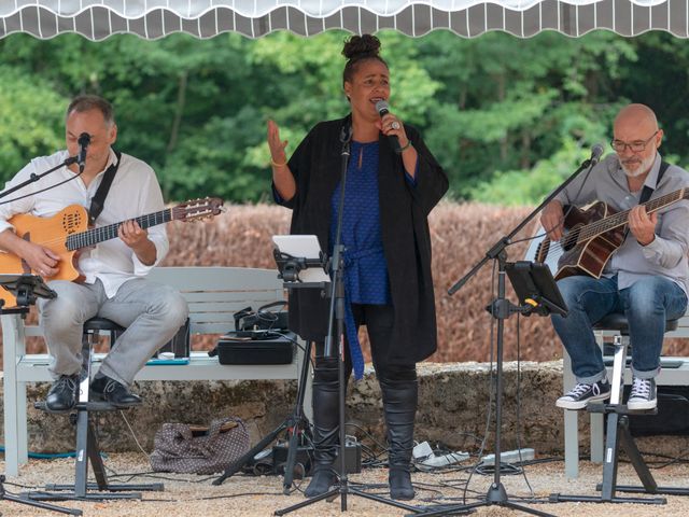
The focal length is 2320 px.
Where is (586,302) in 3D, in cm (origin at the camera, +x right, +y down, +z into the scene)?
(105, 19, 1011)

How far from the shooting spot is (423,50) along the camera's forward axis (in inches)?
1008

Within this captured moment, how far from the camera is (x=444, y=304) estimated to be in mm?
16319

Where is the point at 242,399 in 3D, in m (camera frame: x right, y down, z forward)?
(-0.54, 0.74, 12.23)

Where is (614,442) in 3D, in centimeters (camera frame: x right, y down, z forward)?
(112, 76, 965)

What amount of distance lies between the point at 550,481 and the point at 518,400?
1104 mm

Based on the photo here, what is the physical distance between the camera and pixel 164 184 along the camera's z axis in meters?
25.0

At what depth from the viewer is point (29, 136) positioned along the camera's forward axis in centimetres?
2369

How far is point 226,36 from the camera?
25156mm

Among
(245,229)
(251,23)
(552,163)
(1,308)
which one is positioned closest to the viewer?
(1,308)

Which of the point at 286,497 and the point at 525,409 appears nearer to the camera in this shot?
the point at 286,497

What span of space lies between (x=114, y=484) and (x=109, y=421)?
1.70 m

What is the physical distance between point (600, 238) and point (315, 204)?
1.35m

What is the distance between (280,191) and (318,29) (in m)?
1.33

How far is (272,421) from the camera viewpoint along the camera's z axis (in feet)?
40.0

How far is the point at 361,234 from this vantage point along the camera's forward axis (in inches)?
383

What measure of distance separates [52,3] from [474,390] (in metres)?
3.47

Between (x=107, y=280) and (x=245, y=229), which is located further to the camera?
(x=245, y=229)

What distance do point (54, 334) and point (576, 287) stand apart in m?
2.27

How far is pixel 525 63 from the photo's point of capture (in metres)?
25.4

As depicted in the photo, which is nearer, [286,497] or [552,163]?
[286,497]

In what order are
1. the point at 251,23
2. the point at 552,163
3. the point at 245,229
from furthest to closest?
the point at 552,163 → the point at 245,229 → the point at 251,23

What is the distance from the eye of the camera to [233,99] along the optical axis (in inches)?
1028
